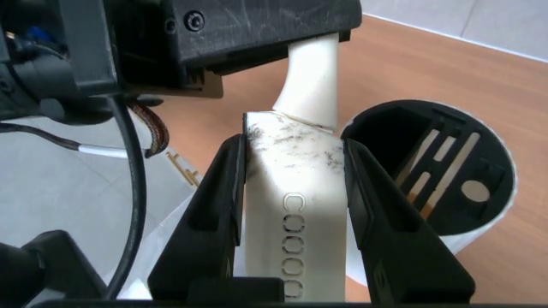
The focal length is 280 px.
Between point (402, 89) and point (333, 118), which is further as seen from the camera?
point (402, 89)

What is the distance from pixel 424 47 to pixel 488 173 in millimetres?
550

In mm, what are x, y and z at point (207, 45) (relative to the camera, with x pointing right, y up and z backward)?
(-29, 48, -122)

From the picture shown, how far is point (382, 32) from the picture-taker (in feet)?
2.386

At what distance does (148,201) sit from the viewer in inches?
45.96

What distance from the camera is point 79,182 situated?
938 millimetres

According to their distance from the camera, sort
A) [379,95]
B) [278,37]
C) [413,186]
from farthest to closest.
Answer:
[379,95], [413,186], [278,37]

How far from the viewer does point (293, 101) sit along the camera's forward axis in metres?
0.133

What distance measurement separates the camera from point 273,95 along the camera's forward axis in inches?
25.79

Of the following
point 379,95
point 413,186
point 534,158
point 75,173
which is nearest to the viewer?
point 413,186

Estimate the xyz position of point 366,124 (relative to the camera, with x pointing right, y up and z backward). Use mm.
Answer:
(96, 30, -285)

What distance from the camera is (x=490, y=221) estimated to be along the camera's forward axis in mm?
216

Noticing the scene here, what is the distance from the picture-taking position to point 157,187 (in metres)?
1.175

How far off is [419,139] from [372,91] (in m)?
0.371

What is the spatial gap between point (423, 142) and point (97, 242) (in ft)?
3.980

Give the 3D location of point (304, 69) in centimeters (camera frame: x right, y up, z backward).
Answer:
(1.5, 3.9, -12.9)

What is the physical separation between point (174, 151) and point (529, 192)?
63.6cm

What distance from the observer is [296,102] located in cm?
13.3

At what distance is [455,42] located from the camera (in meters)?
0.622

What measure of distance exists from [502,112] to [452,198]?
41.7cm

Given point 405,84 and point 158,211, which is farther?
point 158,211

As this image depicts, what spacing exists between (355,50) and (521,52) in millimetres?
336

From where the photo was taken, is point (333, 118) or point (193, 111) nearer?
point (333, 118)
